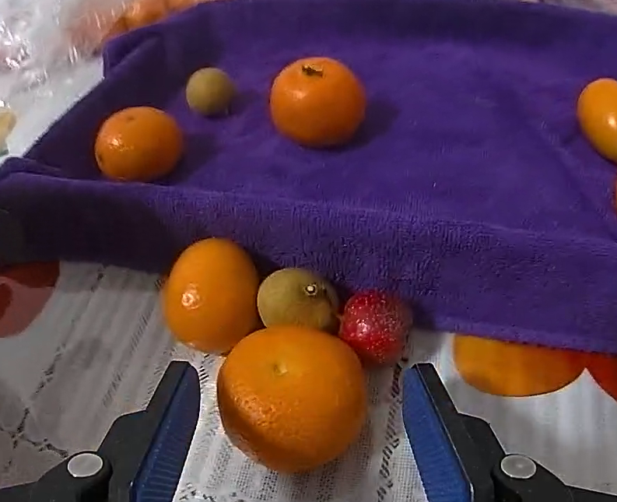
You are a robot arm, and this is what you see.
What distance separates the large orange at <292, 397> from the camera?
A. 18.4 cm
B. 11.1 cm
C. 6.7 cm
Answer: B.
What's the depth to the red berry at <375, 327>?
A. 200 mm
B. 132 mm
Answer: B.
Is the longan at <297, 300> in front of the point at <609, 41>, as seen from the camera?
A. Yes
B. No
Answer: A.
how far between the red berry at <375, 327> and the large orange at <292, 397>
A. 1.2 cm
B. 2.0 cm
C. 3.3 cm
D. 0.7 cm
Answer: C.
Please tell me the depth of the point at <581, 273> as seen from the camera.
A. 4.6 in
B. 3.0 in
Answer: A.
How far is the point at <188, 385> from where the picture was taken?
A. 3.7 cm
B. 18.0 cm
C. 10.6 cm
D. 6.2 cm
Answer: C.
